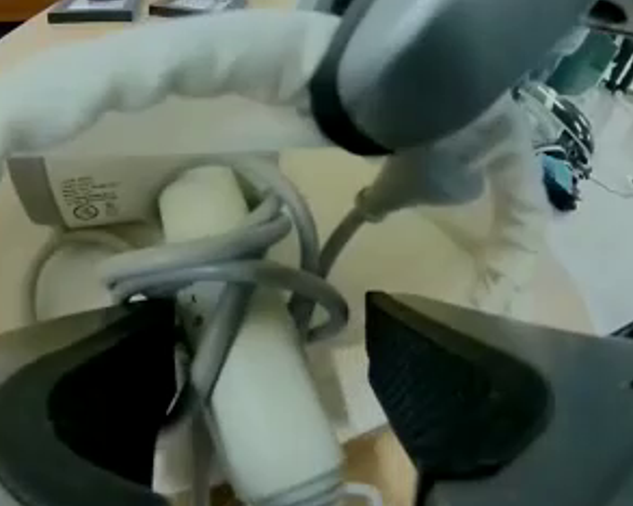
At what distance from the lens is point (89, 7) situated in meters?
0.26

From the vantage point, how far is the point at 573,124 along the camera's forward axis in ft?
3.35

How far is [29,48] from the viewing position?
0.20 m

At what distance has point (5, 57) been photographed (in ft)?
0.61

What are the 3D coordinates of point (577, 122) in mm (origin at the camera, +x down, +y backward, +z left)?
(-423, -1035, -1029)

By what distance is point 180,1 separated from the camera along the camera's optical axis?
13.12 inches

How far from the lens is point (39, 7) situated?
70.6cm

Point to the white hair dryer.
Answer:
(245, 403)

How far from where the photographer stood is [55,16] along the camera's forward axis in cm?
24.0

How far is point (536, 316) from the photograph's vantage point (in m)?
0.18
